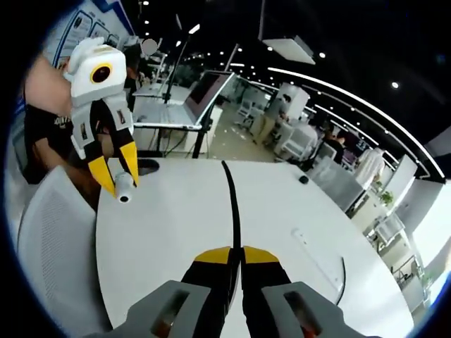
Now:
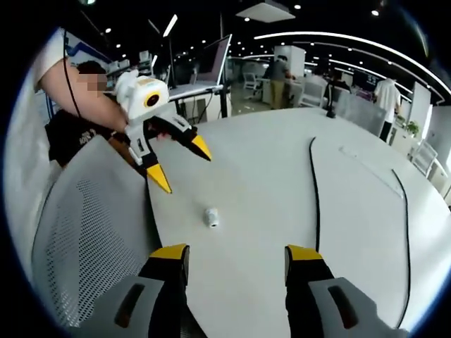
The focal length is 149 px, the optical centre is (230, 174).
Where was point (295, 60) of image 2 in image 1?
[297, 102]
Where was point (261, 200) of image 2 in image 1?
hidden
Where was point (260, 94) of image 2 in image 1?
[249, 123]
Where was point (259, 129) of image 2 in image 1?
[219, 187]
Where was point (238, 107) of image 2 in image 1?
[225, 127]
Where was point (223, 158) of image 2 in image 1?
[168, 219]
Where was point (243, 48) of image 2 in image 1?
[254, 73]
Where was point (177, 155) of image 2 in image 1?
hidden
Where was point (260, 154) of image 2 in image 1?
[204, 224]
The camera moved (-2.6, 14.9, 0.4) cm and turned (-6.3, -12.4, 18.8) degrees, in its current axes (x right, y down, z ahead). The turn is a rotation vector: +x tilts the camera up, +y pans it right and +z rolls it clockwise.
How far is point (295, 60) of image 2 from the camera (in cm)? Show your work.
Match in image 1: (297, 102)
Lens distortion: too large to triangulate
Depth: about 388.4 cm
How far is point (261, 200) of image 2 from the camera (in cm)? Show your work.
Match in image 1: hidden, so can't triangulate
Depth: about 26.9 cm
